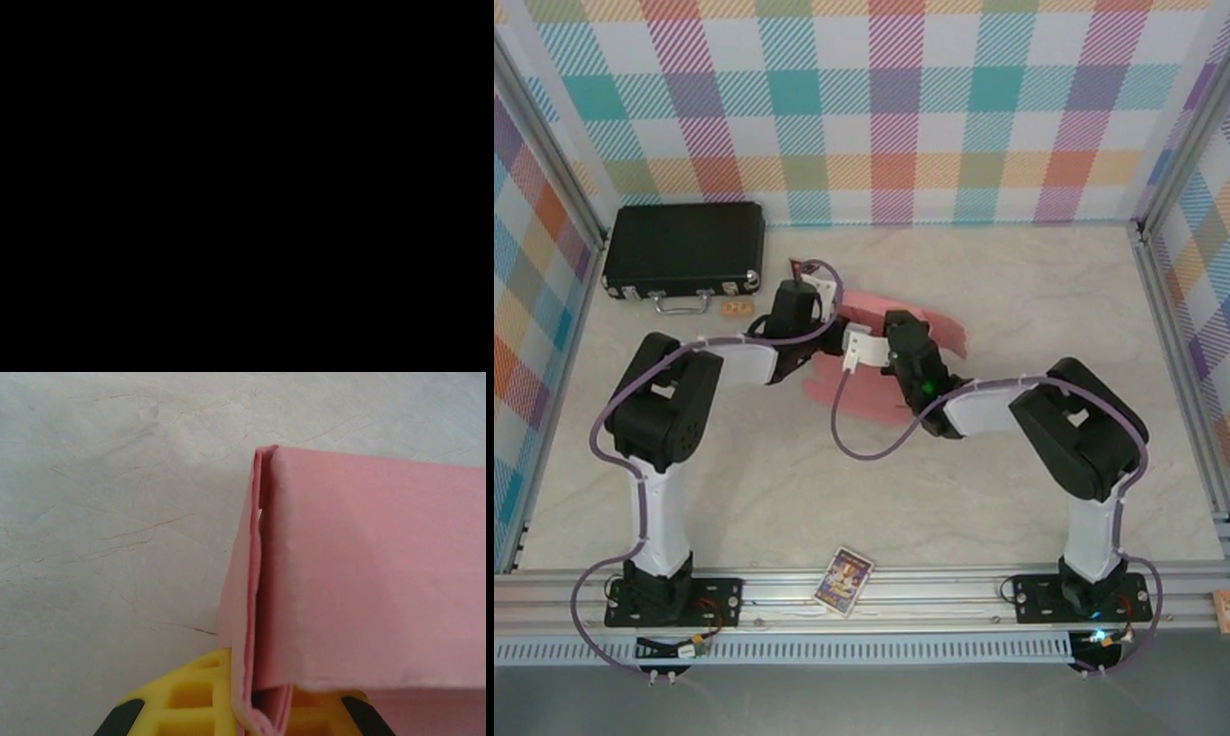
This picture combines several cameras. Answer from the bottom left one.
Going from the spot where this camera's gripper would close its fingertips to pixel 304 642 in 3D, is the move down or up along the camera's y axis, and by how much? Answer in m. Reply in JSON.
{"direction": "up", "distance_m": 0.018}

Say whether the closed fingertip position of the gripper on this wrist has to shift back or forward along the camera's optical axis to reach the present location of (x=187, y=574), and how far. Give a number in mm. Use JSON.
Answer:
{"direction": "forward", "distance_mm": 49}

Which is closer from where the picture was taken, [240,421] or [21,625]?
[21,625]

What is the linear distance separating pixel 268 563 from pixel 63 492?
0.119 m

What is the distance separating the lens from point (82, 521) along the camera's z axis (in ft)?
0.455

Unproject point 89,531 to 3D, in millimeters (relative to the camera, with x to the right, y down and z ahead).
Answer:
(-69, -11, 138)

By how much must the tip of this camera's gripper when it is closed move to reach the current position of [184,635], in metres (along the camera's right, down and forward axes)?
(-0.024, 0.000, 0.037)

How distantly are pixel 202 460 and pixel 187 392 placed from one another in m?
0.058

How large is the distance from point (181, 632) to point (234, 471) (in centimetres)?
9.9

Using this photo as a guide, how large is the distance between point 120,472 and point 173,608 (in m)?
0.079

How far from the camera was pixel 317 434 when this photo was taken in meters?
0.214

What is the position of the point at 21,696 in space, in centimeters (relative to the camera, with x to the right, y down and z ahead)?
(-7.8, 5.1, 10.5)

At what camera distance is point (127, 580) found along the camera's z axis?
133 millimetres

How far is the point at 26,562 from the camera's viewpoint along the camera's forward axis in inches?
4.91

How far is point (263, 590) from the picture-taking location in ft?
0.236

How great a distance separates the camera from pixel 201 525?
0.155 metres

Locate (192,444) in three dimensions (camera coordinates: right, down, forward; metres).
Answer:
(-0.028, -0.066, 0.177)

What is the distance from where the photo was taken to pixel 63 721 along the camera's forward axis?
0.106 meters

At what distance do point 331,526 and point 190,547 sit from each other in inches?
3.40

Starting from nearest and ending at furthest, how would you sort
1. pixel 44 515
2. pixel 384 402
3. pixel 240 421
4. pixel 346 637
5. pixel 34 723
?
1. pixel 346 637
2. pixel 34 723
3. pixel 44 515
4. pixel 240 421
5. pixel 384 402

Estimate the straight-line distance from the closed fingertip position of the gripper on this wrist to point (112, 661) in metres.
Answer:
0.057

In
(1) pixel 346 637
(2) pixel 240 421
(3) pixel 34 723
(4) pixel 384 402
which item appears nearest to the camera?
(1) pixel 346 637

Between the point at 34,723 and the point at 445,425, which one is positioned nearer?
the point at 34,723

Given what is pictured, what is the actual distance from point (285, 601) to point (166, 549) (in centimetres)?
9.2

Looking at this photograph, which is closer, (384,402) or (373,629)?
(373,629)

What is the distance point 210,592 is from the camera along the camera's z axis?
0.141 metres

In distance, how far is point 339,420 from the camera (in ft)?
0.748
